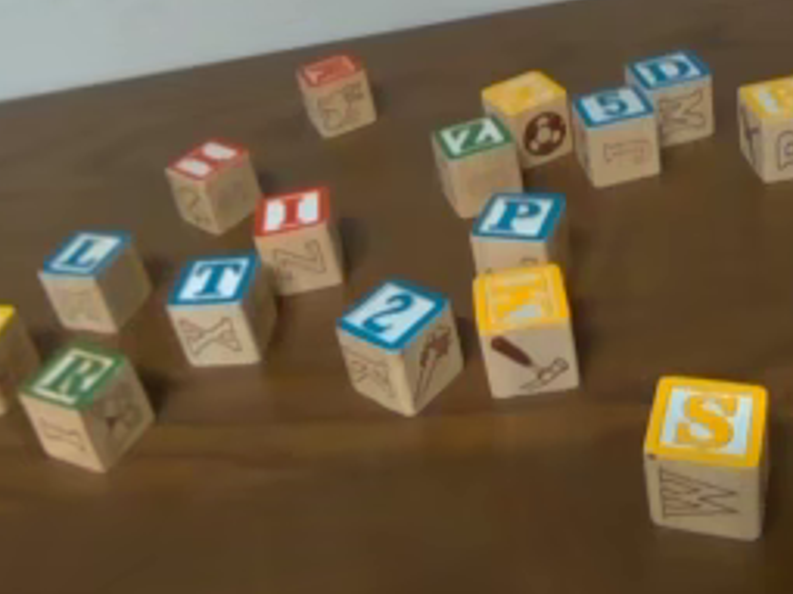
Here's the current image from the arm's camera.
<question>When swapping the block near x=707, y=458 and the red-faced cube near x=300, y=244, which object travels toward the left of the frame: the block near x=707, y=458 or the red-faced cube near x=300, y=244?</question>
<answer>the block</answer>
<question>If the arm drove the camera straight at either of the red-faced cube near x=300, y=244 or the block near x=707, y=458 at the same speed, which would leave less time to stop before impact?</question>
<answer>the block</answer>
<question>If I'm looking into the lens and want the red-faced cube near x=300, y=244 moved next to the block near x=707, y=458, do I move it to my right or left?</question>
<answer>left</answer>
